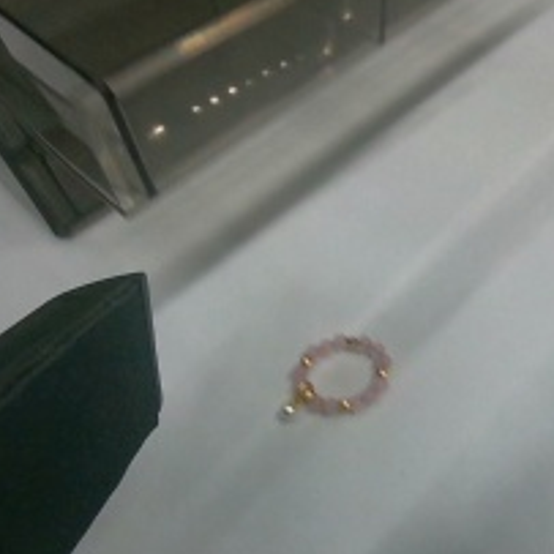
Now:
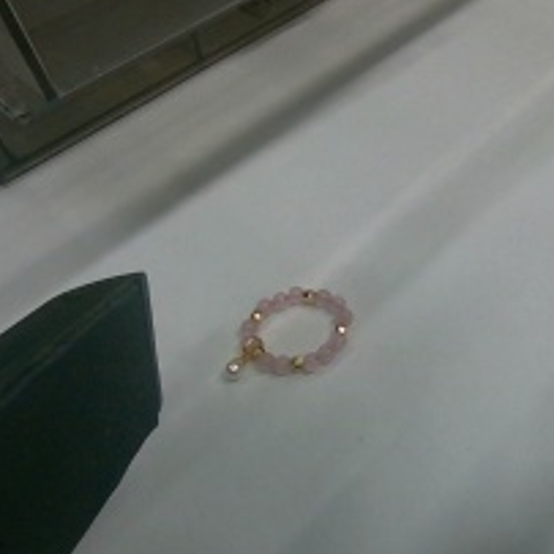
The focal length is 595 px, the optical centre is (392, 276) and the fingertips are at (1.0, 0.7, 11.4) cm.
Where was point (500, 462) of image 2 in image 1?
[525, 489]
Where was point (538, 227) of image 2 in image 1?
out of view
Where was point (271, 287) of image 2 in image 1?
[317, 335]
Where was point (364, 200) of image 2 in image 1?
[397, 251]
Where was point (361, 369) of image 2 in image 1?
[401, 409]
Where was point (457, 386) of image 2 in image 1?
[486, 422]
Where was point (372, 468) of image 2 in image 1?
[413, 499]
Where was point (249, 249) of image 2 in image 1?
[296, 298]
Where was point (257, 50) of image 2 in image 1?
[298, 108]
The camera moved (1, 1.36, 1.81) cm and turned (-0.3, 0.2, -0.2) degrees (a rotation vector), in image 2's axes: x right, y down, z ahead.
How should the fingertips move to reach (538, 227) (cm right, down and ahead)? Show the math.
Match in image 1: out of view, so can't triangulate
Estimated depth: about 18.3 cm
Right of the camera = (x - centre x) * depth / focal length = (538 - 392) * 18.3 / 595 = 4.5 cm
Down from the camera = (y - centre y) * depth / focal length = (227 - 276) * 18.3 / 595 = -1.5 cm
From the fingertips = (right, down, depth) - fingertips = (4.5, -1.5, 18.3) - (1.0, 0.7, 11.4) = (3.5, -2.2, 6.9) cm
Is that point where the fingertips would close? no
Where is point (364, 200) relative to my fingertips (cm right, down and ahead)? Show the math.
Match in image 1: (397, 251)
Lens distortion: small
Corrected for the turn = (397, 251) rotated by (0.3, -0.2, 0.2) degrees = (395, 248)
Disparity in y = 248 - 200 = 48 px
Pixels from centre = 248 - 276 = -28 px
Depth = (focal length * move down - pixels from centre * move ahead) / disparity = (595 * 1.36 - (-28) * 1.81) / 48 = (809.2 - (-50.68)) / 48 = 859.88 / 48 = 17.9 cm
Right of the camera = (x - centre x) * depth / focal length = (364 - 392) * 17.9 / 595 = -0.8 cm
Down from the camera = (y - centre y) * depth / focal length = (200 - 276) * 17.9 / 595 = -2.3 cm
From the fingertips = (right, down, depth) - fingertips = (-0.8, -2.3, 17.9) - (1.0, 0.7, 11.4) = (-1.8, -3.0, 6.5) cm
Is that point where the fingertips would close? no
